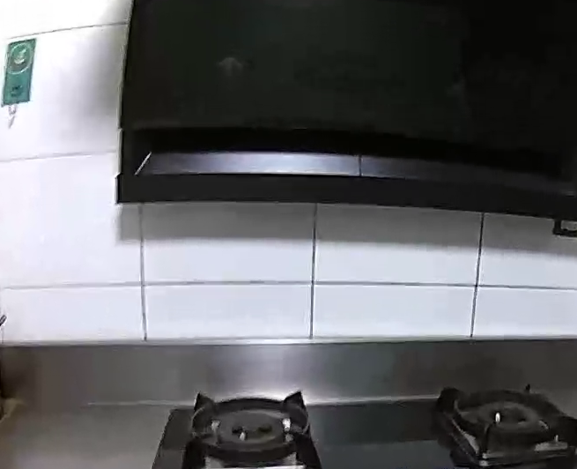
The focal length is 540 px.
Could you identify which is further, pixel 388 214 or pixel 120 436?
pixel 388 214

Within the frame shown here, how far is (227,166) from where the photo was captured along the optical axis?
3.147ft

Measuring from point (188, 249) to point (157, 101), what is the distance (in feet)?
0.925

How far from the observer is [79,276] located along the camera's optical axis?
1.016 m

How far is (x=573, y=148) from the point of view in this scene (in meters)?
0.933

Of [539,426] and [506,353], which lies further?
[506,353]

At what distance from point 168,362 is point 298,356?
0.253 m

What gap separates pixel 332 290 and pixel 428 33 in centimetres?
51.1

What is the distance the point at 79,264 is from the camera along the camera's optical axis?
101.3 centimetres

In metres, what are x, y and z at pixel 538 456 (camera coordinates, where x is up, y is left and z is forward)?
(-0.345, -0.388, 0.736)

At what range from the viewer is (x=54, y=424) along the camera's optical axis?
2.971 feet

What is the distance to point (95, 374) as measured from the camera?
3.311 feet

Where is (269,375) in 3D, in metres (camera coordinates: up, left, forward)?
(-0.265, 0.041, 1.020)

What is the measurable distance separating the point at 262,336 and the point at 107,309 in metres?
0.313

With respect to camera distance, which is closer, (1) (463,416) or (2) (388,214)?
(1) (463,416)

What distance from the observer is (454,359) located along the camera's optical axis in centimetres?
103.0

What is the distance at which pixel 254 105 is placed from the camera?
2.982 feet

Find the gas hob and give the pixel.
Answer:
(384, 465)
